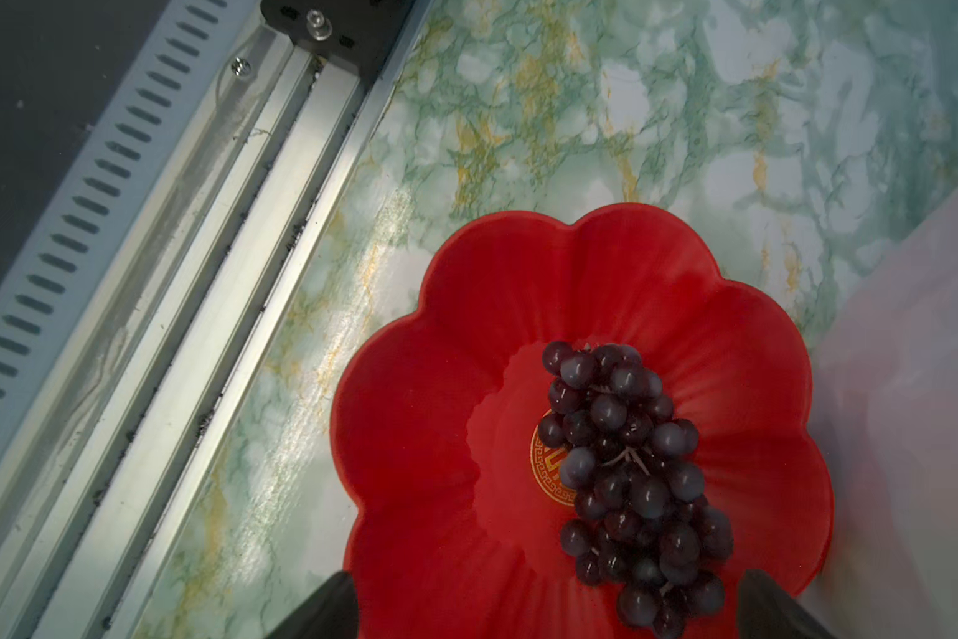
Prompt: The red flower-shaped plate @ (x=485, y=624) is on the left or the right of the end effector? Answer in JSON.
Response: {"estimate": "left"}

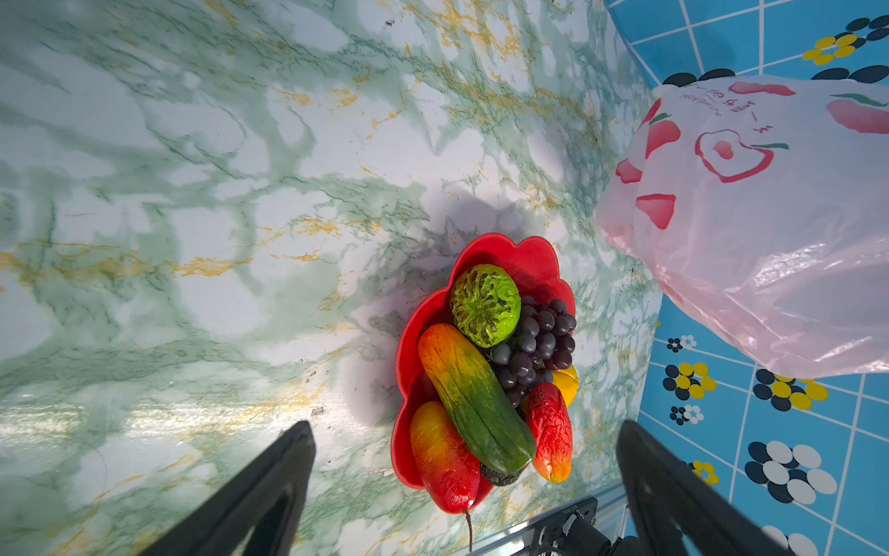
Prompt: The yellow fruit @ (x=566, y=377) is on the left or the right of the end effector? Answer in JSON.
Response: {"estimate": "right"}

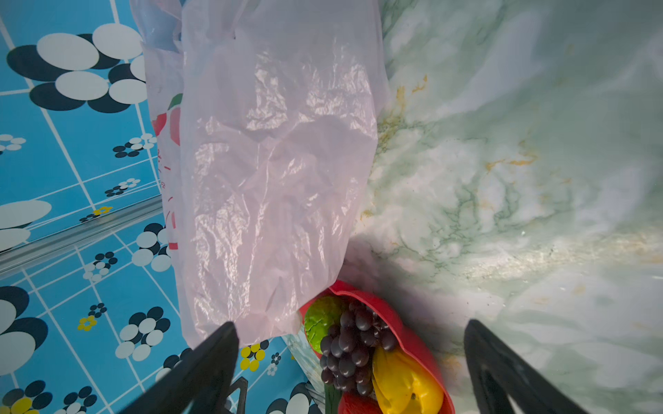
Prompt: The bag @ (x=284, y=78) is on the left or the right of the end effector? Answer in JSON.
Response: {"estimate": "left"}

